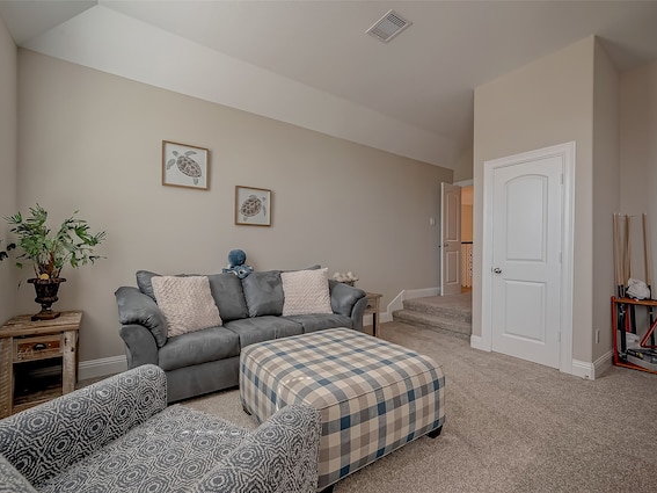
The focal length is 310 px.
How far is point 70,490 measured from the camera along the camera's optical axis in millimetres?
830

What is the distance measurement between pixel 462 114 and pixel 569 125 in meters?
1.64

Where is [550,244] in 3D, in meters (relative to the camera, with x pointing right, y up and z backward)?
(2.14, 0.02, -3.08)

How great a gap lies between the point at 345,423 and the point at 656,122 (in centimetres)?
433

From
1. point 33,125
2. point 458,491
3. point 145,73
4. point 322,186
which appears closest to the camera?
point 458,491

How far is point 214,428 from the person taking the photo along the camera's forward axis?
114 centimetres

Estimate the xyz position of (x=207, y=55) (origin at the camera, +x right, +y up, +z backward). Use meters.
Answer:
(-1.15, 1.80, -2.83)

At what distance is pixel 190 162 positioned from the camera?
9.88 feet

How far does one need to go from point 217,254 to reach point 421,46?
9.38 ft

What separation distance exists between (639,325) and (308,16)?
454 centimetres

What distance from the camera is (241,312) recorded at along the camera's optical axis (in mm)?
2868

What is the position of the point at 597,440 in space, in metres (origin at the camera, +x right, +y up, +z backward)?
(1.57, -1.14, -1.88)

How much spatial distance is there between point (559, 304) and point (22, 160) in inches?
188

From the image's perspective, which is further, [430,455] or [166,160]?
[166,160]

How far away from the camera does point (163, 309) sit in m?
2.34

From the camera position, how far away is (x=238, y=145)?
3335 millimetres

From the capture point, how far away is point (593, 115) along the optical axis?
2850 millimetres

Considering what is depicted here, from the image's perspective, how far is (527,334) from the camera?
3.21m

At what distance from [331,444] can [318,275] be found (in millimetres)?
2027

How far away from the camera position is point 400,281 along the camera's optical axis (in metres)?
4.99

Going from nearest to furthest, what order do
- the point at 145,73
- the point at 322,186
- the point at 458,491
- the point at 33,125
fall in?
the point at 458,491 → the point at 33,125 → the point at 145,73 → the point at 322,186

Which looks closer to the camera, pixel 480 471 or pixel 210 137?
pixel 480 471
